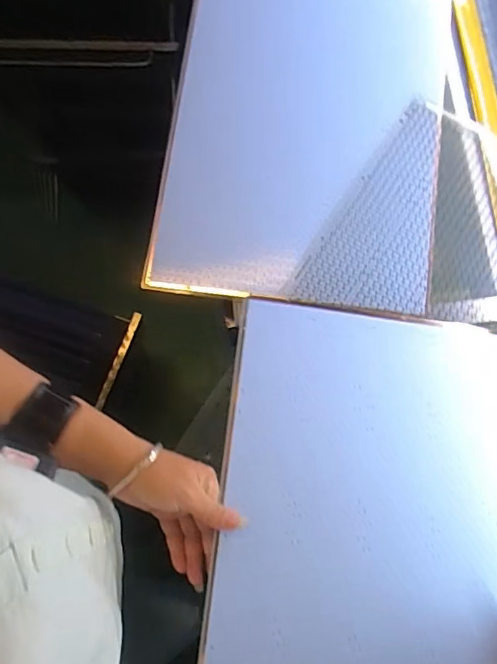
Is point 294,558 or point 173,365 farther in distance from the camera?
point 173,365

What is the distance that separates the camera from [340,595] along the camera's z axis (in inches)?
16.50

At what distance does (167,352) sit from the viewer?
1.495 m

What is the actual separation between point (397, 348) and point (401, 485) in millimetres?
149

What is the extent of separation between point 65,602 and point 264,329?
0.317 meters

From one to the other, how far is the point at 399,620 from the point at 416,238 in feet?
1.482

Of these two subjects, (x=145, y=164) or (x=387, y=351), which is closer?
(x=387, y=351)

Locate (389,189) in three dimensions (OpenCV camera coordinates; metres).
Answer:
(0.185, -0.180, 0.670)

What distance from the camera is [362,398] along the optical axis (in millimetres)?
505

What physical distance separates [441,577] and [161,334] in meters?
1.166

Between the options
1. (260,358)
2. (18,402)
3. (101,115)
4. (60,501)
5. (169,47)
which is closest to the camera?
(60,501)

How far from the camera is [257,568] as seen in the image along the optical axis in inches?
16.76

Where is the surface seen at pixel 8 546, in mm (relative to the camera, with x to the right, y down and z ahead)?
(-122, 110, 248)

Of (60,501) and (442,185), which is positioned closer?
(60,501)

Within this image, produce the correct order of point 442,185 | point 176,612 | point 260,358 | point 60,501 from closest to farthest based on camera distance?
1. point 60,501
2. point 260,358
3. point 442,185
4. point 176,612

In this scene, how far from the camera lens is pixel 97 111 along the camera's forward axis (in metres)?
1.191

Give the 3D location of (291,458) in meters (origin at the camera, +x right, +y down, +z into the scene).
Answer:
(0.043, 0.125, 0.474)

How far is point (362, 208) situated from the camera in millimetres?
659

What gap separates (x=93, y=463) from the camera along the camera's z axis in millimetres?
418

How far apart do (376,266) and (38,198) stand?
1253 mm

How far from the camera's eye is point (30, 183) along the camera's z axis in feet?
5.195

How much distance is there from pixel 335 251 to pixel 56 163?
103.3cm

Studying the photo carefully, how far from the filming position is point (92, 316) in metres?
1.090
